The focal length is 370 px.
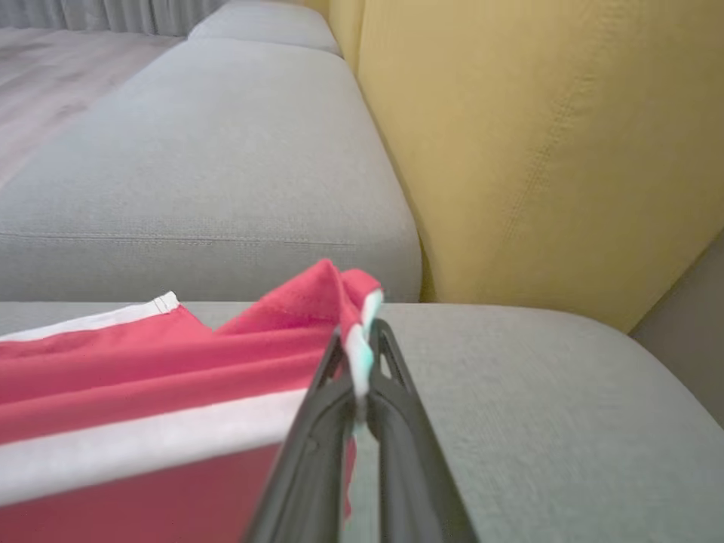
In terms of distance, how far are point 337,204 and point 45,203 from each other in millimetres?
337

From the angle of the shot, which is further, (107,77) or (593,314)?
(107,77)

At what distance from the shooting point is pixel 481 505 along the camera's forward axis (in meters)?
0.194

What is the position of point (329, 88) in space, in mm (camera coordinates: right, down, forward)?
(-74, -421, 891)

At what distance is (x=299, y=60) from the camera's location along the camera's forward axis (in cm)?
105.0

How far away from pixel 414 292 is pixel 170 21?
3283 millimetres

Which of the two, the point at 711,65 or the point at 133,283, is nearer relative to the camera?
the point at 711,65

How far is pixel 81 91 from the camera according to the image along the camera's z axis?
5.591 feet

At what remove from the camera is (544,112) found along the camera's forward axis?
35.4 cm

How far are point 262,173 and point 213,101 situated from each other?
0.903 ft

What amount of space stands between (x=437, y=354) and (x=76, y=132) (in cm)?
60.9

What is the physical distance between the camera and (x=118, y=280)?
41.7 centimetres

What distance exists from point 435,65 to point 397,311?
0.427m

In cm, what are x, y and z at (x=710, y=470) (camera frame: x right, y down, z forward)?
(24.4, 13.8, 24.1)

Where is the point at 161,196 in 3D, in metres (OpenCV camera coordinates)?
(-0.238, -0.089, 0.446)

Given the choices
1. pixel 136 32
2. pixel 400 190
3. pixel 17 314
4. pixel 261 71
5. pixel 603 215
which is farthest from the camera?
pixel 136 32

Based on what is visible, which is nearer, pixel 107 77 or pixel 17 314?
pixel 17 314

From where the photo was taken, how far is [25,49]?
218.8cm

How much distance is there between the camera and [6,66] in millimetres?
1905

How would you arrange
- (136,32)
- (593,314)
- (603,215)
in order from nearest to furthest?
(603,215)
(593,314)
(136,32)

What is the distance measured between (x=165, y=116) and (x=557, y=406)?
0.666 m

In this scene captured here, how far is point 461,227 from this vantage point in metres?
0.476

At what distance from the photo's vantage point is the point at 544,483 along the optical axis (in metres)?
0.210
